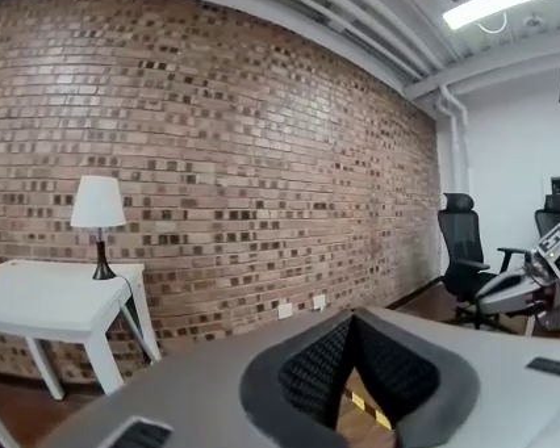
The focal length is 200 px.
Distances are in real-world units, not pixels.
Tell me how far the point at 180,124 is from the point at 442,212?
177.4 cm

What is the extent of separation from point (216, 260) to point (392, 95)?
2.118 metres

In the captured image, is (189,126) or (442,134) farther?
(442,134)

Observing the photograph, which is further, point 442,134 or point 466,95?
point 442,134

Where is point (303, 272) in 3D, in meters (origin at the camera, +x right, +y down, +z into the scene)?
(0.138, 0.311, 1.255)

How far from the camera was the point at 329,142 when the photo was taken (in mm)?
1290

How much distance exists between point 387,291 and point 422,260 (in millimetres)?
680

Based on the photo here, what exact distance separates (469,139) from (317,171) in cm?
198.5

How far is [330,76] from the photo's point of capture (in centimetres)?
125.9

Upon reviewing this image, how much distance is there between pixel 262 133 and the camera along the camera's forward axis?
1.113 meters

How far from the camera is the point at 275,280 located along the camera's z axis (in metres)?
1.191

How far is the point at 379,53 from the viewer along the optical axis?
1370 mm

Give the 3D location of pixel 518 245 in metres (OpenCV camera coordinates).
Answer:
(2.381, 0.289, 1.092)

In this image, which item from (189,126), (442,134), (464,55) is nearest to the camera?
(189,126)

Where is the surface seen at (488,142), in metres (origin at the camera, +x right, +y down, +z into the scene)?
(2.212, -0.902, 1.277)

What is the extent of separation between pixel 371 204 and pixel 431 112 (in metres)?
1.810

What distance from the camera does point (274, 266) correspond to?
1.186 m

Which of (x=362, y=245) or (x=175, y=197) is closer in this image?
(x=175, y=197)

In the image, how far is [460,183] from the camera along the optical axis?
5.100ft

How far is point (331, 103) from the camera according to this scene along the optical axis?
1276mm

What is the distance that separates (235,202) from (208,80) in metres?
0.698

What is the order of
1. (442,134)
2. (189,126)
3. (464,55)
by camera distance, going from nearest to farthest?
(189,126)
(464,55)
(442,134)

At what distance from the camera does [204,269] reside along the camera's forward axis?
3.421 ft
